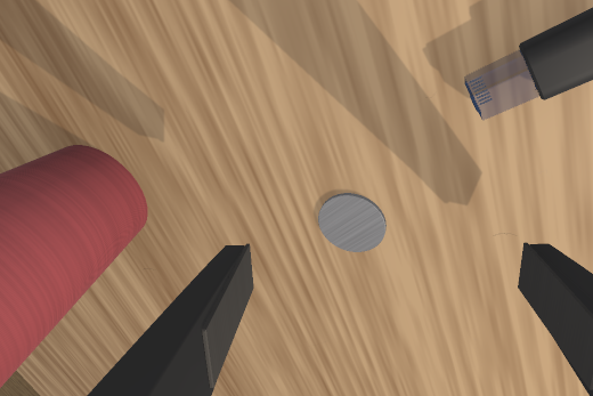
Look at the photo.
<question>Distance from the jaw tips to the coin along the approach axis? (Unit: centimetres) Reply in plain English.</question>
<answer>Projected onto the approach axis, the distance from the fingertips to the coin comes to 3 centimeters.</answer>
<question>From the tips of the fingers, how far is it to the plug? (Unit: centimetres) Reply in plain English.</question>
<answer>The distance separating the plug from the fingertips is 7 centimeters.</answer>
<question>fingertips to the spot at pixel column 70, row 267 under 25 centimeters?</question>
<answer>Yes</answer>
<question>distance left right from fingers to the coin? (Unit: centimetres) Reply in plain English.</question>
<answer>To be in line with the coin, the fingertips should slide 1 centimeter left.</answer>
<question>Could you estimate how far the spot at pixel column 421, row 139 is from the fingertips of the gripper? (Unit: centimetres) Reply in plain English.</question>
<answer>Distance from the fingertips to the spot at pixel column 421, row 139: 4 centimeters.</answer>
